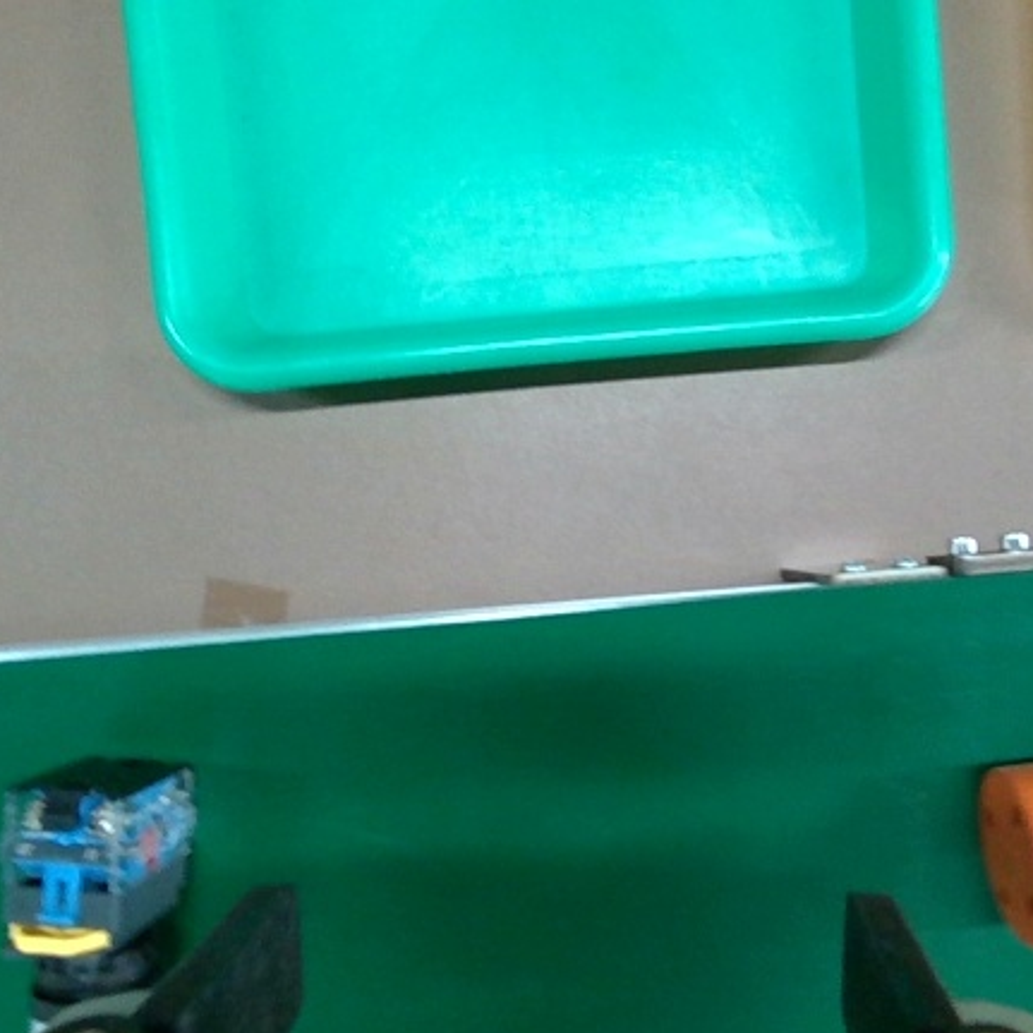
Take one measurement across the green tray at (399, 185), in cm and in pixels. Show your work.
True size ≈ 25.3 cm
Opposite edges: (147, 195), (947, 195)
Apparent size = 947 - 147 = 800 px
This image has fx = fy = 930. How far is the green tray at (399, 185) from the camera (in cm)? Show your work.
Distance from the camera = focal length * true size / apparent size = 930 * 25.3 / 800 = 29.4 cm
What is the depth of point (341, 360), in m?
0.292
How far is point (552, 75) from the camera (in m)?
0.311
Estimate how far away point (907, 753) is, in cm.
25.5
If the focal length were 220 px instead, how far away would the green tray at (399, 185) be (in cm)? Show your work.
Distance from the camera = focal length * true size / apparent size = 220 * 25.3 / 800 = 7.0 cm
